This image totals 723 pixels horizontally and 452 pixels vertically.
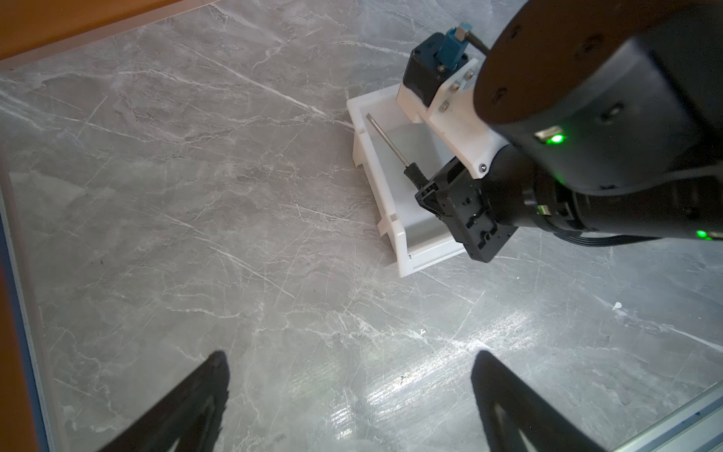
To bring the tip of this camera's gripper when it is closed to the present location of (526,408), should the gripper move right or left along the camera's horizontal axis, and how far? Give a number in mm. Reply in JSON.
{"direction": "right", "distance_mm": 47}

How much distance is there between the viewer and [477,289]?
0.310 m

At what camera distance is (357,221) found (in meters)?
0.320

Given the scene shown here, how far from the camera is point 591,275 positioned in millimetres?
316

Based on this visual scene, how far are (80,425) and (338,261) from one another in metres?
0.322

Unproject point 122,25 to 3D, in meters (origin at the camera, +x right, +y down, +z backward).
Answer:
(-0.330, -0.260, -0.357)

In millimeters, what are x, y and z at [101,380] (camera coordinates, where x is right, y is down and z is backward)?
(-284, 166, -281)

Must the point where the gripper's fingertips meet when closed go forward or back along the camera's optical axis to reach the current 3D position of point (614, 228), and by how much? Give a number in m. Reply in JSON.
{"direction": "forward", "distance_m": 0.033}

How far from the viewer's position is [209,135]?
0.333 m

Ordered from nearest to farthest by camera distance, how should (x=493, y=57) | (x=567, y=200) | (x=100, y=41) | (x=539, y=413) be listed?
(x=539, y=413), (x=493, y=57), (x=567, y=200), (x=100, y=41)

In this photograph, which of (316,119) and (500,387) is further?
(316,119)

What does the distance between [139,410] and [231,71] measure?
40.2cm

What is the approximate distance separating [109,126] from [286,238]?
0.274 m

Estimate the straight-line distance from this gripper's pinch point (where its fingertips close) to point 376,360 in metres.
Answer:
0.223

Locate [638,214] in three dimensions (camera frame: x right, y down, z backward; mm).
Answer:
(126, -3, -113)

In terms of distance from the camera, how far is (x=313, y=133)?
1.109 ft

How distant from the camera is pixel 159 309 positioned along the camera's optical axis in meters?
0.296

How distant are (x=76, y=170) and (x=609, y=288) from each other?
685mm

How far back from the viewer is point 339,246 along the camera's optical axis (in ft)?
1.030

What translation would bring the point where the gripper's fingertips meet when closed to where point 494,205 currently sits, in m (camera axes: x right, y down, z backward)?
(0.103, -0.062, -0.094)

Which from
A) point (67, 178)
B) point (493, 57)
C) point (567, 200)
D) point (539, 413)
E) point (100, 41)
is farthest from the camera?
point (100, 41)

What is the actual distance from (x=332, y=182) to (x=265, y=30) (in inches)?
9.19

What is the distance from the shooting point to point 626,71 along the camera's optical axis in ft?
0.230

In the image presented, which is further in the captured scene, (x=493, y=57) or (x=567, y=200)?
(x=567, y=200)

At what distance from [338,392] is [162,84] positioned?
17.09 inches

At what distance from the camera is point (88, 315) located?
0.292 meters

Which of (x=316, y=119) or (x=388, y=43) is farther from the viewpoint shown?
(x=388, y=43)
